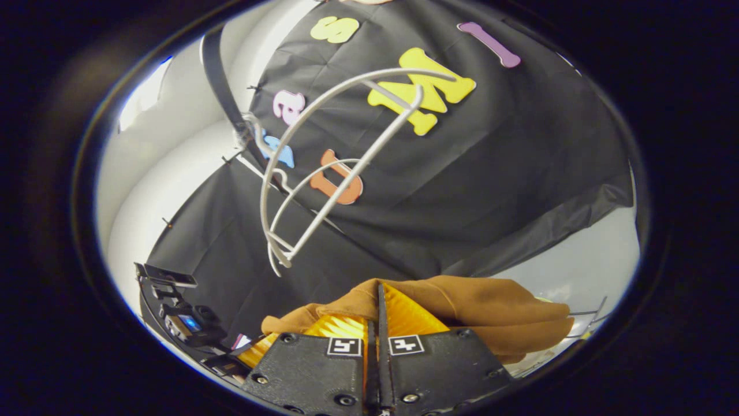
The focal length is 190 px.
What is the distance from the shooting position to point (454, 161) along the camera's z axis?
64.4cm

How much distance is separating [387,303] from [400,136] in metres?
0.675

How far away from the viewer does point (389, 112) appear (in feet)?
1.949

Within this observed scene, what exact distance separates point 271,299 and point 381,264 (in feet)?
2.469

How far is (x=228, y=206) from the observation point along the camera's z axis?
93.9 centimetres

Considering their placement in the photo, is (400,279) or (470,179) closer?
(470,179)

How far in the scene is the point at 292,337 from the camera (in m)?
0.062

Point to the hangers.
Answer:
[340,167]

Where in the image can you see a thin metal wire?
(597, 312)

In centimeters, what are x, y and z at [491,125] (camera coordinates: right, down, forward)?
(44.7, -36.5, 50.5)

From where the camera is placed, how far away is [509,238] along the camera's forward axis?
0.808 m

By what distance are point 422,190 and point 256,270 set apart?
3.579ft

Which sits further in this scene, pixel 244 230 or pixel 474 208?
pixel 244 230

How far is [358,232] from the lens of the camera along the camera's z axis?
996 millimetres

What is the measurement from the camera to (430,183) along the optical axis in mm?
736

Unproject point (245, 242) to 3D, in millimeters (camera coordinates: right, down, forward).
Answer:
(-786, 212, 954)

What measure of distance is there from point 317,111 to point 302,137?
0.164m

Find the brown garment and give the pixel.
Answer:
(485, 301)

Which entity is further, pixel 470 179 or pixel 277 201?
pixel 277 201

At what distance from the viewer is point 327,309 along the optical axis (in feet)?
0.329
